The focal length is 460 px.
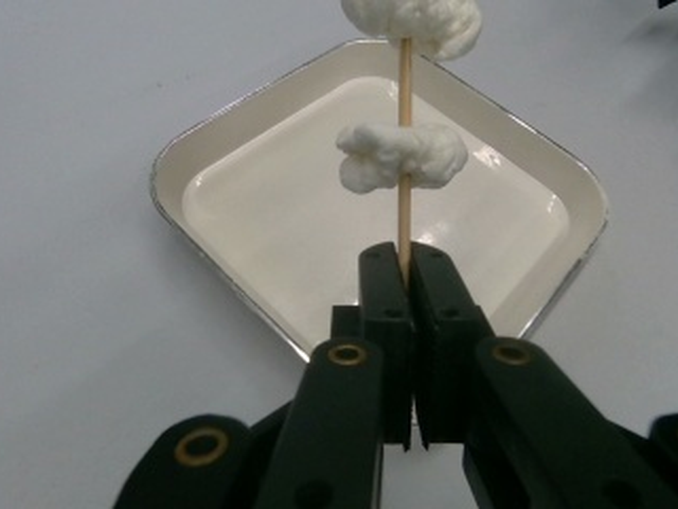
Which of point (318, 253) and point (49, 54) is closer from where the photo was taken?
point (318, 253)

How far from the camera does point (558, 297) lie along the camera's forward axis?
0.187 metres

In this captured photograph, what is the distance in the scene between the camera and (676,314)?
0.190 m

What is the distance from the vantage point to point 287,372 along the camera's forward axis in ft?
0.534

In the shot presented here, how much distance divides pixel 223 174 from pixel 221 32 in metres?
0.103

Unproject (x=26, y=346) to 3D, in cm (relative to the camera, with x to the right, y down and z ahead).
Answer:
(-10.7, 3.1, 15.9)

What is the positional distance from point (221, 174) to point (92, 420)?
0.107 metres

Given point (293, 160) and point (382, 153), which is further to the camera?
point (293, 160)

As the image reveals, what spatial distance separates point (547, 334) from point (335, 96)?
0.493ft

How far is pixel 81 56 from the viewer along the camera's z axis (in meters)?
0.234

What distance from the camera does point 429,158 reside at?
0.105m

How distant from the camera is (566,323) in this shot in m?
0.183

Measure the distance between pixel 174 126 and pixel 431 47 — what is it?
145 mm

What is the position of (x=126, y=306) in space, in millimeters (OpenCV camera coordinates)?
(-77, 19, 169)

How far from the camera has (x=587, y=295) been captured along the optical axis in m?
0.191

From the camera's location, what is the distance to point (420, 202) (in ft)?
0.671

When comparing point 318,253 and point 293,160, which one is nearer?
point 318,253

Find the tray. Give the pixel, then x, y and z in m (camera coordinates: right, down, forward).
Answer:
[221,200], at (-0.049, -0.023, 0.195)
